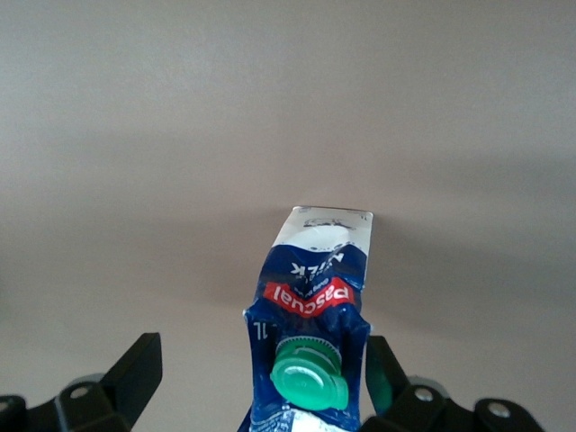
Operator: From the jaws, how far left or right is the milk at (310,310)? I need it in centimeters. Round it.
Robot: right by 2 centimeters
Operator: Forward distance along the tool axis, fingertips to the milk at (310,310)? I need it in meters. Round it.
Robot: 0.01 meters
